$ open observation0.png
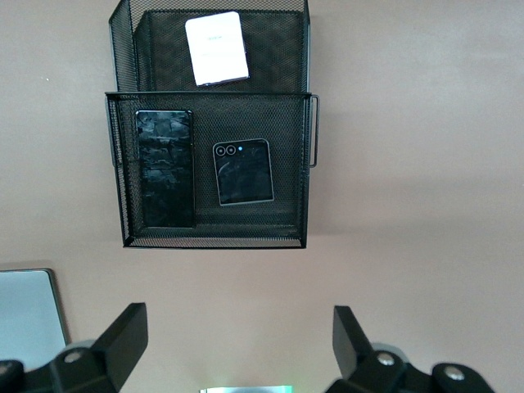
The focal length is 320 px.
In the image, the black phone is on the left.
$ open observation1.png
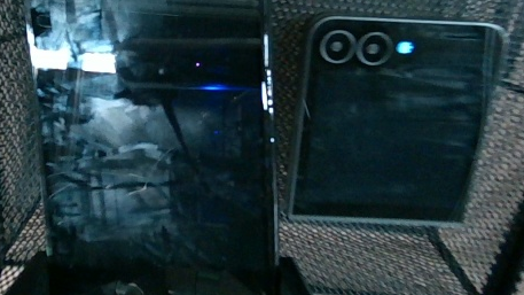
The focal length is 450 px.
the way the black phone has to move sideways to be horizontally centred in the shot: left.
